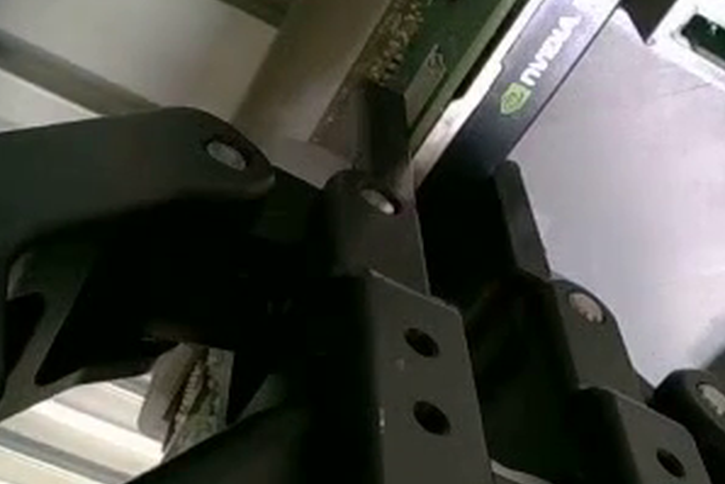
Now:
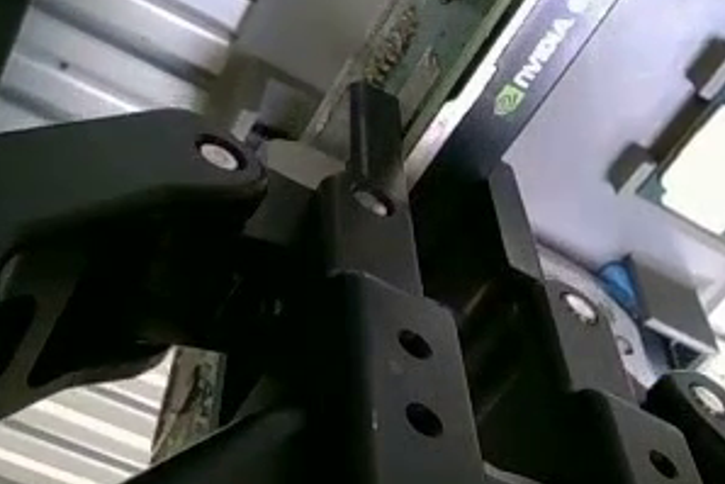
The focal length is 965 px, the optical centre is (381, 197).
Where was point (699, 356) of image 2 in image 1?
out of view
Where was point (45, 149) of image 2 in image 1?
on the gripper
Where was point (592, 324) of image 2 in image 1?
on the gripper
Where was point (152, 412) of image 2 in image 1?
out of view
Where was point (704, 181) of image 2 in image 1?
out of view
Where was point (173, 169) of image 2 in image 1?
on the gripper
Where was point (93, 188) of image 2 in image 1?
on the gripper
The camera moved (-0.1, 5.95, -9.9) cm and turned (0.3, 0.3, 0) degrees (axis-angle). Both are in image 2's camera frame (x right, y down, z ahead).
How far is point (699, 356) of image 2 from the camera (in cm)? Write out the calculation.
Same point in image 1: out of view, so can't triangulate
Depth by eye ≈ 35.4 cm
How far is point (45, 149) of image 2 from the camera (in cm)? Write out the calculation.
Same point in image 1: it moves with the camera, so can't triangulate
Depth by eye ≈ 9.3 cm
